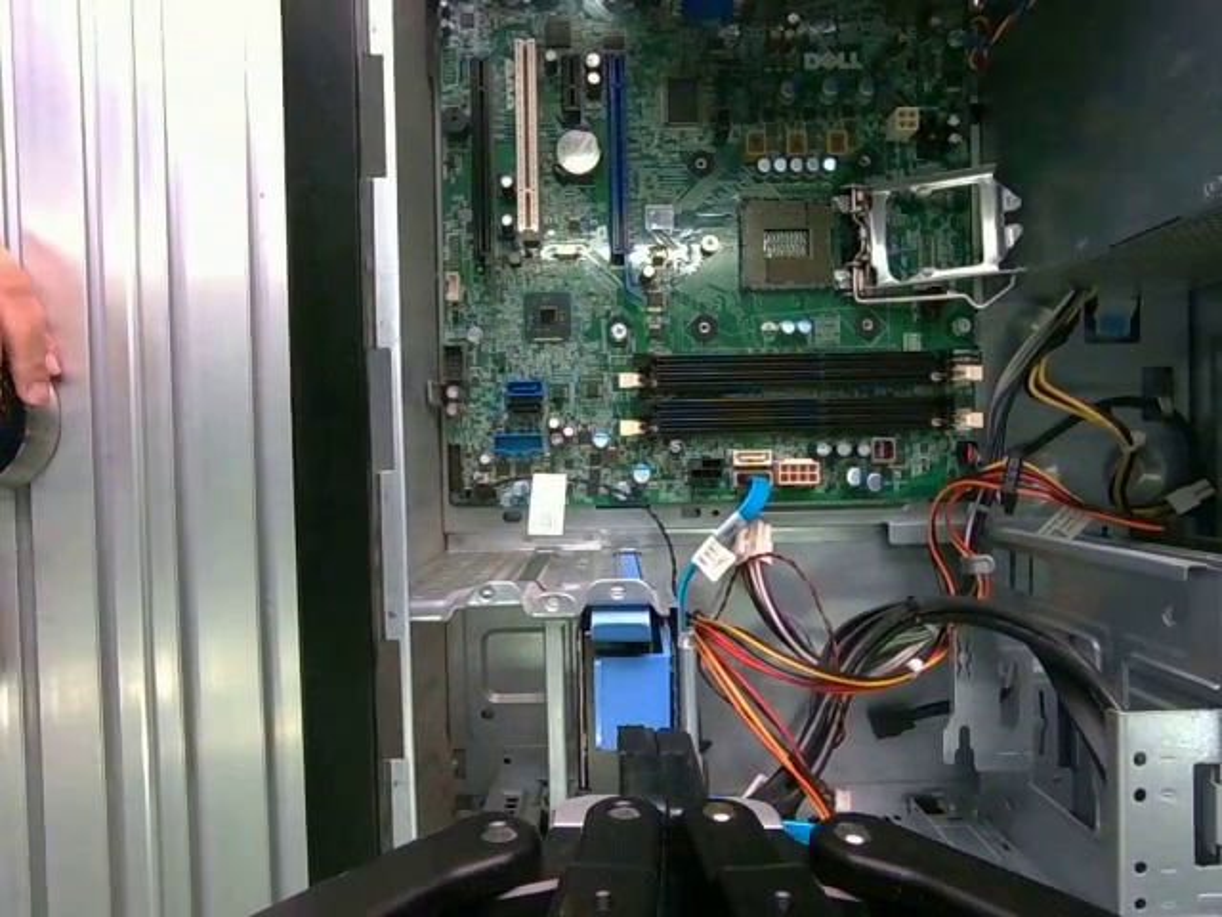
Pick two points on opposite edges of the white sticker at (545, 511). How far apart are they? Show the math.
True size: about 2.4 cm
Opposite edges: (544, 535), (549, 475)
Size in the image = sqrt((549 - 544)^2 + (535 - 475)^2) = 60 px
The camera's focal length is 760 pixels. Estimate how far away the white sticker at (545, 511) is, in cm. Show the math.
Distance = focal length * true size / size in the image = 760 * 2.4 / 60 = 30.4 cm
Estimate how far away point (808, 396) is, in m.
0.343
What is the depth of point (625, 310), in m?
0.344
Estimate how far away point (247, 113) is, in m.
0.360
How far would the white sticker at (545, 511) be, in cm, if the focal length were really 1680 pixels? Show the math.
Distance = focal length * true size / size in the image = 1680 * 2.4 / 60 = 67.2 cm
